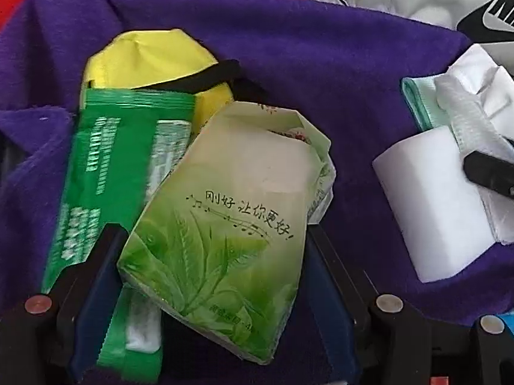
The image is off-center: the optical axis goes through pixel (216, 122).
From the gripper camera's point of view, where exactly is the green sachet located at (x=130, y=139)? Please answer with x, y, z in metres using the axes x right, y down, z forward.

(-0.037, 0.001, 0.161)

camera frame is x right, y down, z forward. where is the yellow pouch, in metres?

(-0.037, -0.040, 0.180)

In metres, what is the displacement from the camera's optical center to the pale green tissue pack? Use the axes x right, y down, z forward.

(0.001, 0.032, 0.106)

